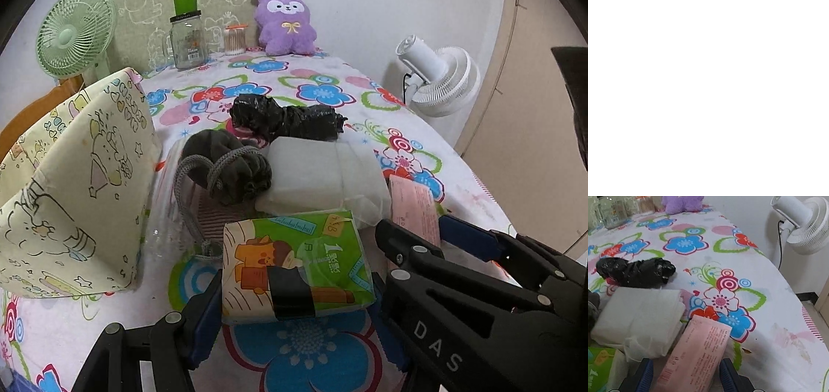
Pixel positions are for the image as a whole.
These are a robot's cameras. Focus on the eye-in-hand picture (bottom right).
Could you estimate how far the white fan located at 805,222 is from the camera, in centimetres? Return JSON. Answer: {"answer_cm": 50.7}
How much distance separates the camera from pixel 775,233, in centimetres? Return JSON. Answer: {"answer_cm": 74.9}
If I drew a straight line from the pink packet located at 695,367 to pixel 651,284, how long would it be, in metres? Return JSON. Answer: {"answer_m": 0.116}
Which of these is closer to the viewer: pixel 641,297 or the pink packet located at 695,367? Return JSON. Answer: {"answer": "pink packet located at 695,367"}
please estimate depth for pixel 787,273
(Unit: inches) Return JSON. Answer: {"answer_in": 37.8}
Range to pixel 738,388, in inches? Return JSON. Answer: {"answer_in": 3.1}
